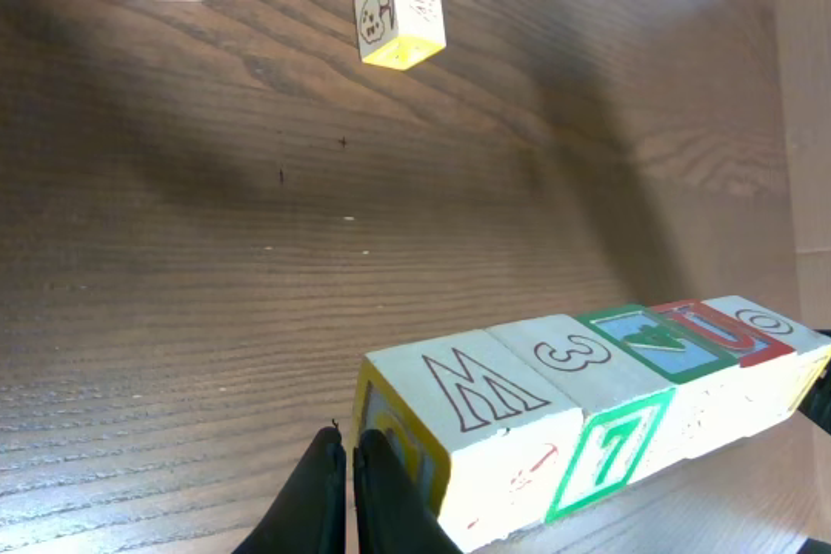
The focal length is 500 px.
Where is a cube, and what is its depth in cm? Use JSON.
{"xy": [480, 423], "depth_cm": 8.4}
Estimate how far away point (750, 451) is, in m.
0.559
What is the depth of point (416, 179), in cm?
26.0
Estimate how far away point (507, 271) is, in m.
0.303
